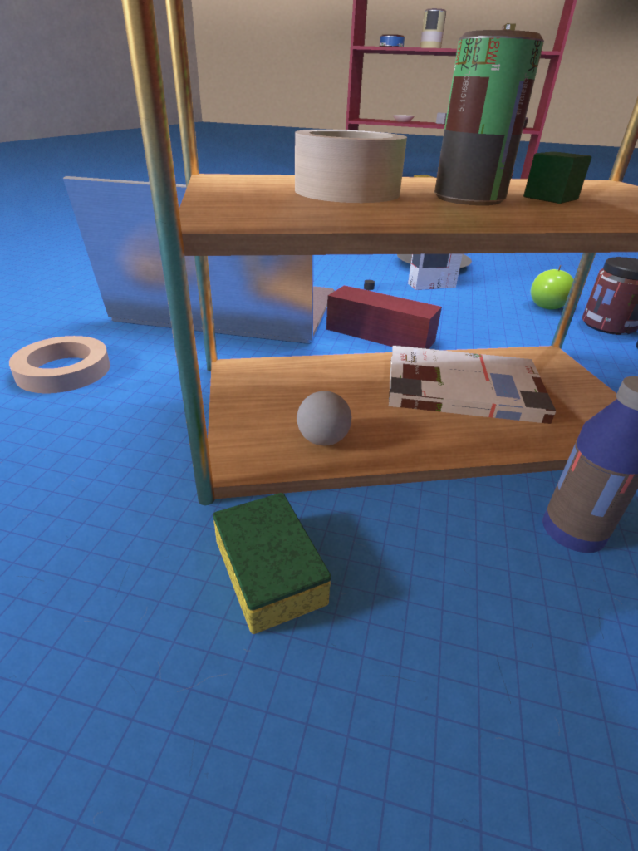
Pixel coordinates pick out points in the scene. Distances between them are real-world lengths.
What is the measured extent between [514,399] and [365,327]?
10.67 inches

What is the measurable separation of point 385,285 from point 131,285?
1.612ft

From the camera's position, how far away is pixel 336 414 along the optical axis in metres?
0.47

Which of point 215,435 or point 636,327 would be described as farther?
point 636,327

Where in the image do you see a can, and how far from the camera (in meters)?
(486,115), 0.387 meters

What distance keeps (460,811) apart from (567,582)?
0.20m

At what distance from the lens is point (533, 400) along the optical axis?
1.831 ft

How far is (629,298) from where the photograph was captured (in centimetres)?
76.3

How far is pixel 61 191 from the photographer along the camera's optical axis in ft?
5.35

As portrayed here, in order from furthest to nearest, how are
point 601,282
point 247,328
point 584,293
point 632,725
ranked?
point 584,293, point 601,282, point 247,328, point 632,725

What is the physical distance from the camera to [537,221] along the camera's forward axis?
0.38 metres

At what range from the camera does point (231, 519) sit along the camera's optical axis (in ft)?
1.26

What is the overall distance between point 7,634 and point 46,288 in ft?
2.42

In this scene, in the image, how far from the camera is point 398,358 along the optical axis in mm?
632

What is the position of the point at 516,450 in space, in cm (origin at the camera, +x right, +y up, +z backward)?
(21.0, -2.7, -50.8)

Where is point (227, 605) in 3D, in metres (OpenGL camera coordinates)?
(-0.070, -0.137, -0.361)

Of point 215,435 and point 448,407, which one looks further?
point 448,407

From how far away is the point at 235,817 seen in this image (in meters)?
0.26
